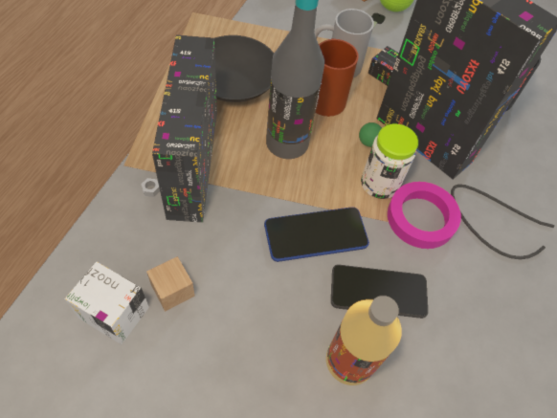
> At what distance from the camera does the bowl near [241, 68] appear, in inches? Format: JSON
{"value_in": 39.8}
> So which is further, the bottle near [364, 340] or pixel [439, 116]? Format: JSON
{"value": "pixel [439, 116]"}
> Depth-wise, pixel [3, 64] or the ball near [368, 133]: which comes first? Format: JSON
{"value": "ball near [368, 133]"}
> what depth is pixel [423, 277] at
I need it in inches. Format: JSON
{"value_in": 31.5}
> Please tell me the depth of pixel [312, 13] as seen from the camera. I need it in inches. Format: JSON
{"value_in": 27.1}
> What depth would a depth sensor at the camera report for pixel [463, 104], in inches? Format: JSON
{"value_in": 31.5}
